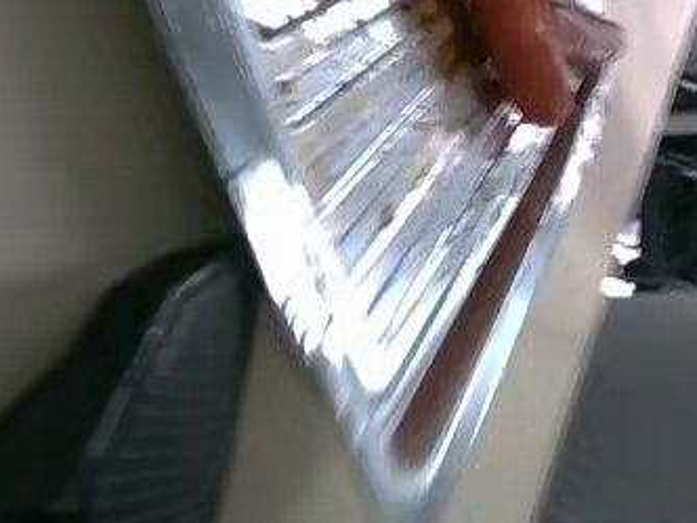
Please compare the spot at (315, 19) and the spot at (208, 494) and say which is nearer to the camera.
The spot at (208, 494)
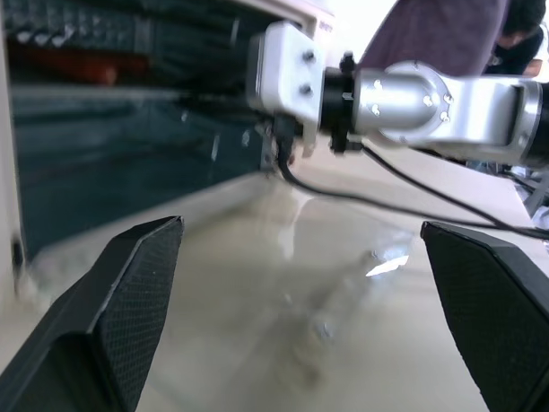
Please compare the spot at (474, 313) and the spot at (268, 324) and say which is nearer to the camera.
The spot at (474, 313)
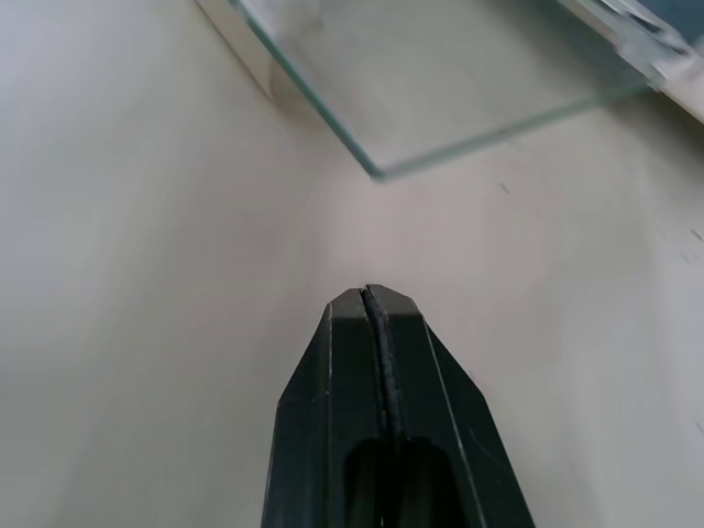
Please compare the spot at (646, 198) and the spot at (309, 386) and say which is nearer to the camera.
The spot at (309, 386)
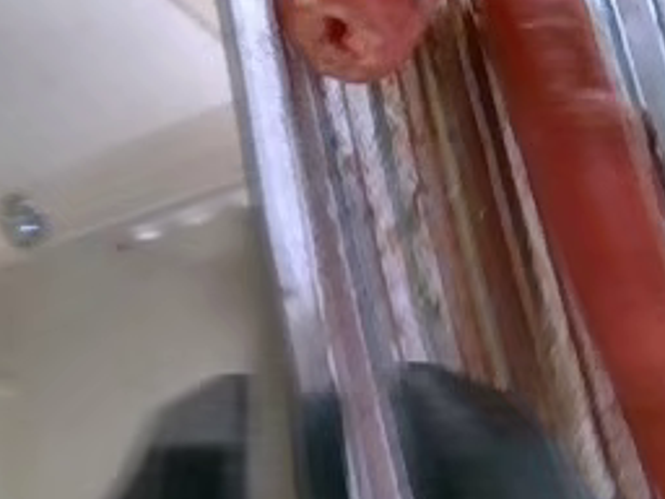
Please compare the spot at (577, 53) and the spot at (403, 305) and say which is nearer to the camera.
The spot at (403, 305)
